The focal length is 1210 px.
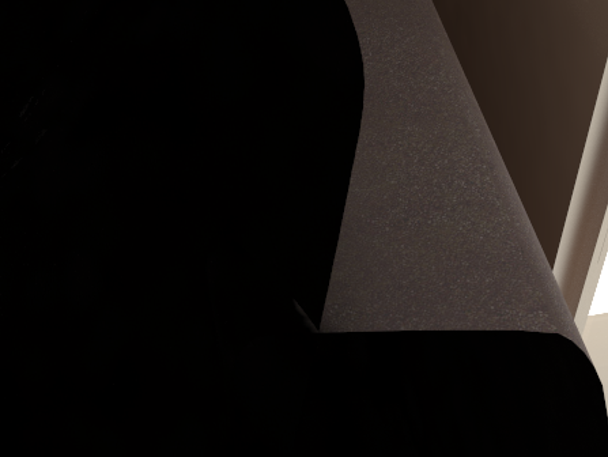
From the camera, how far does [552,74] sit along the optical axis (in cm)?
143

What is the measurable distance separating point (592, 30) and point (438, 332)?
371mm

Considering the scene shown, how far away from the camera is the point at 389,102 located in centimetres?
102

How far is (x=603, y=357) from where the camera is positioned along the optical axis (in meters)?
1.53

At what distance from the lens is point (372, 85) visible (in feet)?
3.40

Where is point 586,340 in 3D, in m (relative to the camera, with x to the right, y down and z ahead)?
(0.37, 0.14, 1.58)

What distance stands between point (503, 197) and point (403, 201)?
8 cm

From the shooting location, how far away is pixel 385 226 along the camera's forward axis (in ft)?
3.07

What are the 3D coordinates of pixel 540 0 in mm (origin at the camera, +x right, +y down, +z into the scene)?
(281, -270, 1424)

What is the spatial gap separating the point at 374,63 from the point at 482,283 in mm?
249

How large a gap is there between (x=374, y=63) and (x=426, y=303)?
26 cm

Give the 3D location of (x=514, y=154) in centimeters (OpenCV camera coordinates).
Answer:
(28, -10, 161)

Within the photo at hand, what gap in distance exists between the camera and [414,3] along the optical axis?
3.64ft

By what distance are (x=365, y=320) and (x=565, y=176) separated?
0.64 metres

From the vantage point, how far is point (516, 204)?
963mm

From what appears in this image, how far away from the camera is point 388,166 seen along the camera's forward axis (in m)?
0.98

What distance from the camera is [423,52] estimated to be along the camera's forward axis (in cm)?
107
